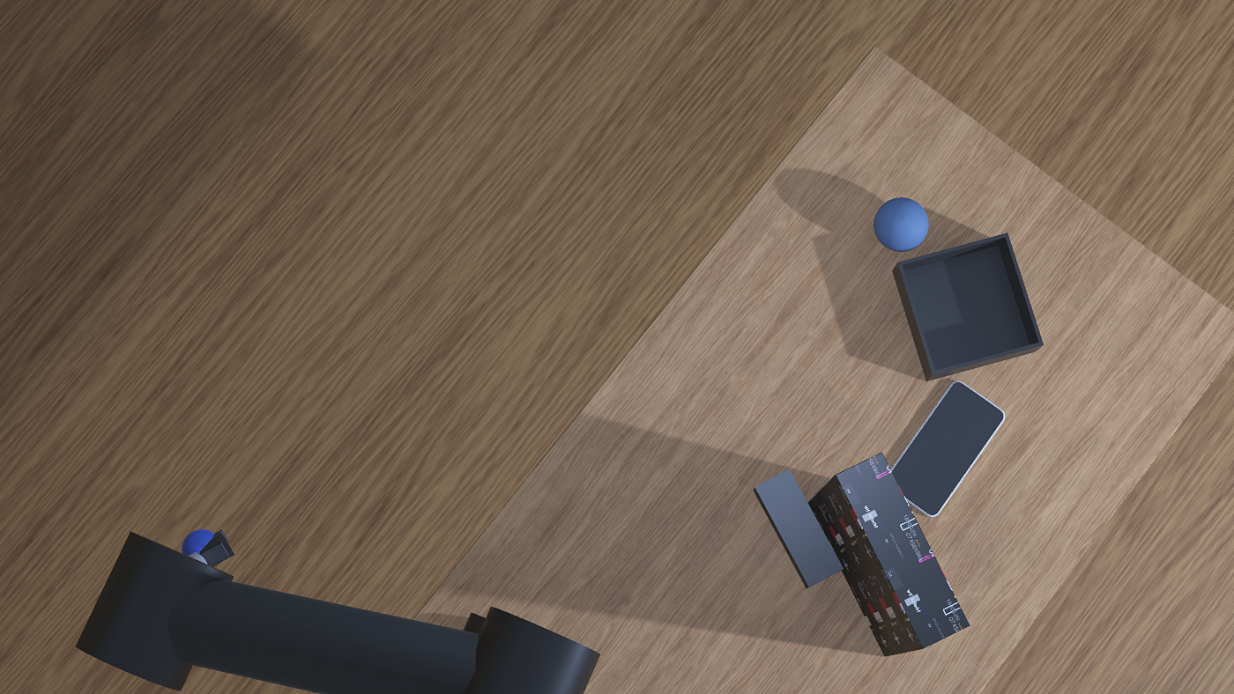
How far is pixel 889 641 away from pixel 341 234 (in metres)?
1.483

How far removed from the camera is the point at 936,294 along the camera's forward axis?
94.67 inches

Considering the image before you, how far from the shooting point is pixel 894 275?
2407mm

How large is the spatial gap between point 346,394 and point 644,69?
0.773 metres

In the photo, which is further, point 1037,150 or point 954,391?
point 1037,150

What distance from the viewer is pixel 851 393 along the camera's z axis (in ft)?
7.821

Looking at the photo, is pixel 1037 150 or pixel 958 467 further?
pixel 1037 150

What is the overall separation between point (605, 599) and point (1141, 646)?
1293mm

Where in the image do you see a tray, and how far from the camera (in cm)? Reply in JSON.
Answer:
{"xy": [967, 306], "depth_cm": 240.2}

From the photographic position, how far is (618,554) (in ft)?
7.694

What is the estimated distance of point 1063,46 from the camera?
344.6cm

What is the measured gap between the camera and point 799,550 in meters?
2.317

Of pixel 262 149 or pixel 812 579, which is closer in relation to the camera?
pixel 812 579

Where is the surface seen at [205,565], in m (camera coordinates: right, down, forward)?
(-0.354, 0.189, 1.679)

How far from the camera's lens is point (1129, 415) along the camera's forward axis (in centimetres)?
238.2

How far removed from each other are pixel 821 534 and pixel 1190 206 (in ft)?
4.567

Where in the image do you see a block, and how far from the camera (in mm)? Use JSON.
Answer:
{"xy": [798, 528], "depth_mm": 2321}

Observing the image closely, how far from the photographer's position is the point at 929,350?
7.846ft

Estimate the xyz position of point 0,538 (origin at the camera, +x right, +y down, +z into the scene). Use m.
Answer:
(-1.034, 0.321, 3.270)
